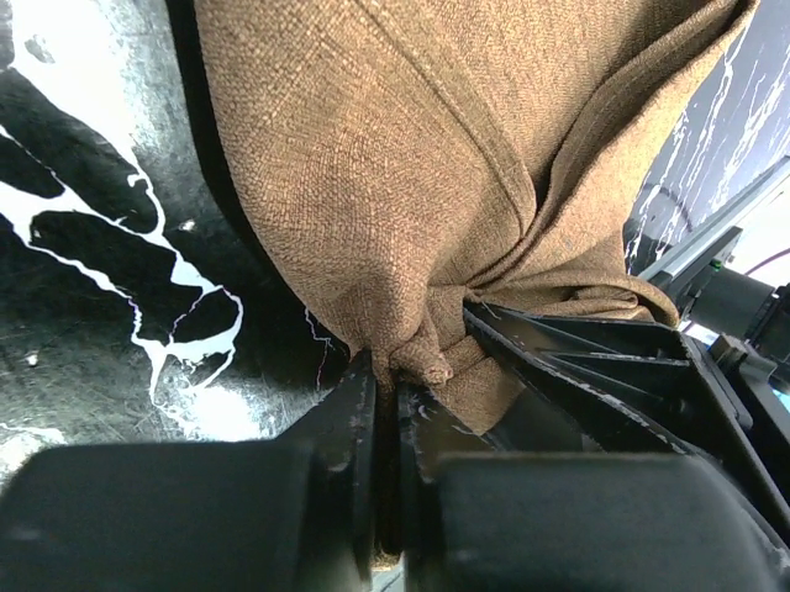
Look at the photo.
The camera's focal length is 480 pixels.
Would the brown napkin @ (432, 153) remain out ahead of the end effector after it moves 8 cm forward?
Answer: no
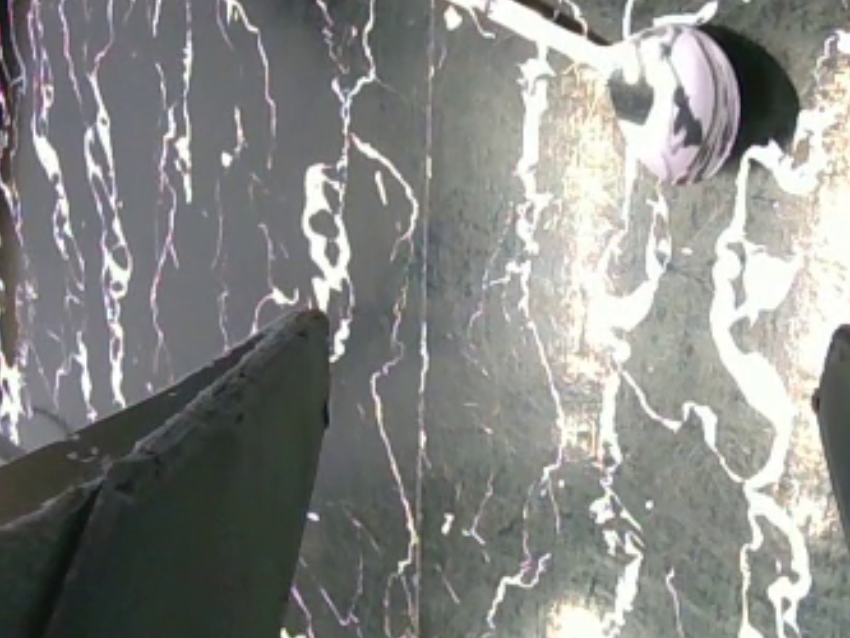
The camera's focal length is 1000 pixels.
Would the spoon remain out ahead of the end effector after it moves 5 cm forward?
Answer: yes
